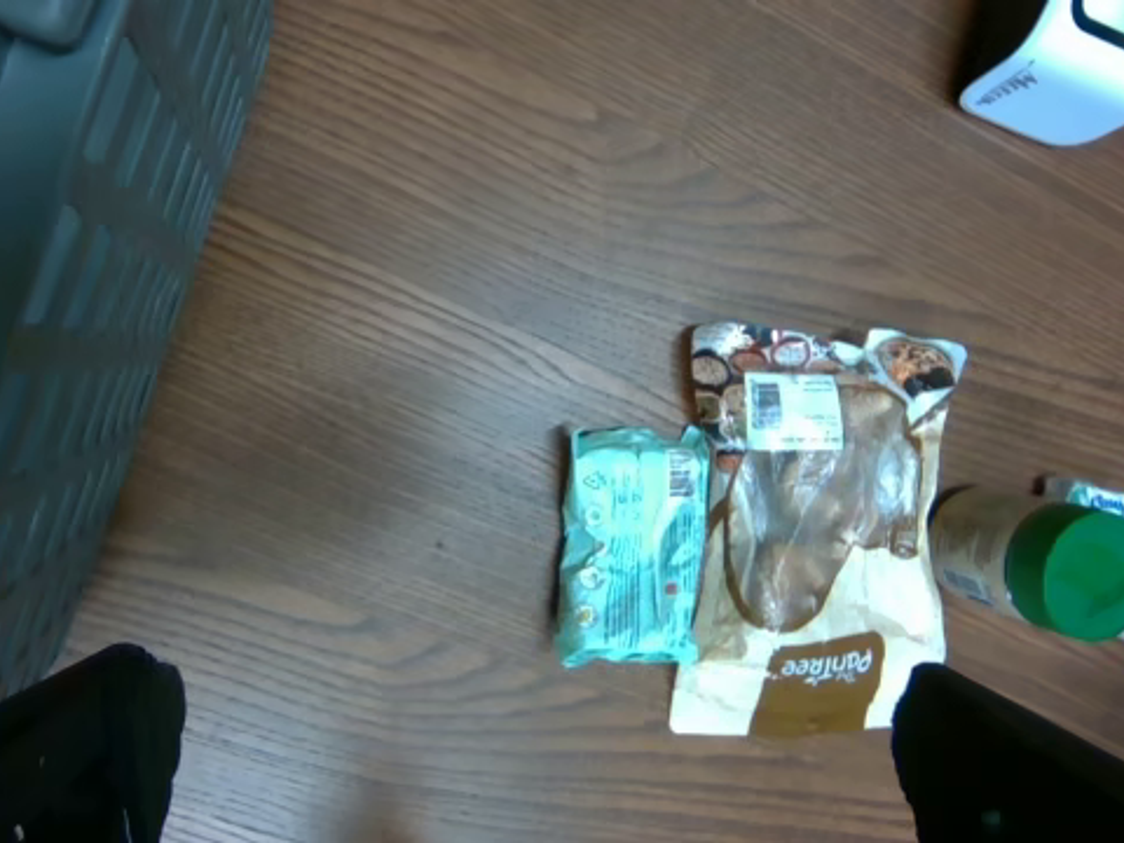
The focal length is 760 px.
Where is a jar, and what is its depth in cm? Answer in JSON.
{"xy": [1043, 558], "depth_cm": 36.6}
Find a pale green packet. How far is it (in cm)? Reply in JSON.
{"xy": [638, 471], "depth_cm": 38.2}
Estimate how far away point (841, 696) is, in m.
0.409
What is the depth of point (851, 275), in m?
0.426
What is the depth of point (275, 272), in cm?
36.4
